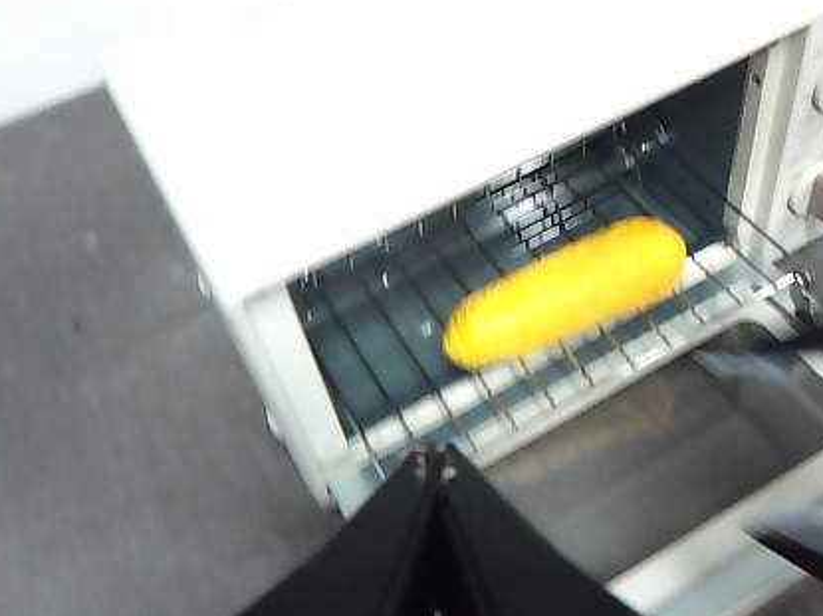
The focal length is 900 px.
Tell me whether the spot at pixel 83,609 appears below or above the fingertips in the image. The spot at pixel 83,609 appears below the fingertips in the image.
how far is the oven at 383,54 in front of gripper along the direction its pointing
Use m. Around 0.344 metres forward.
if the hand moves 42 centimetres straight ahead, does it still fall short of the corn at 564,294 no
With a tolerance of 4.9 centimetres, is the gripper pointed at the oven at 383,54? yes
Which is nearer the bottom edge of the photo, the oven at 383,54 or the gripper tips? The gripper tips are nearer the bottom of the photo than the oven at 383,54.
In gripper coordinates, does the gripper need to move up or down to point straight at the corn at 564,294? Go down.
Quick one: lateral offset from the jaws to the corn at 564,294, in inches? Close to 2.5 inches to the right.
